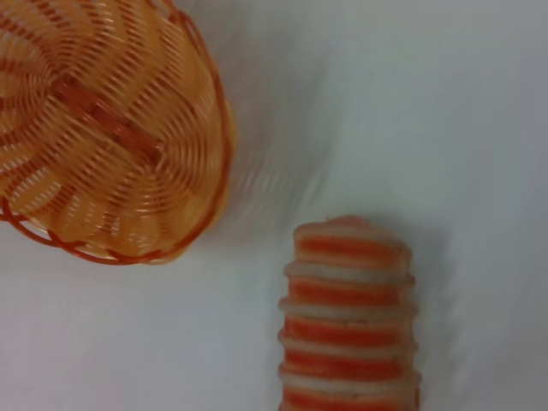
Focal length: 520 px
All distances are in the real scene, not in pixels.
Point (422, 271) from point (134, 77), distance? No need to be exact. About 18 cm
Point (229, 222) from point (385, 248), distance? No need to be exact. About 9 cm
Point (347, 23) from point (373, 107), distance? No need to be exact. About 5 cm
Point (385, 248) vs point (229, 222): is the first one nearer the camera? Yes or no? Yes
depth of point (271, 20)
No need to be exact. About 28 cm
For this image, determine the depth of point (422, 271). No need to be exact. About 25 cm
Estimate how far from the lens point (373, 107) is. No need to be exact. About 26 cm
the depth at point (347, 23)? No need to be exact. About 27 cm
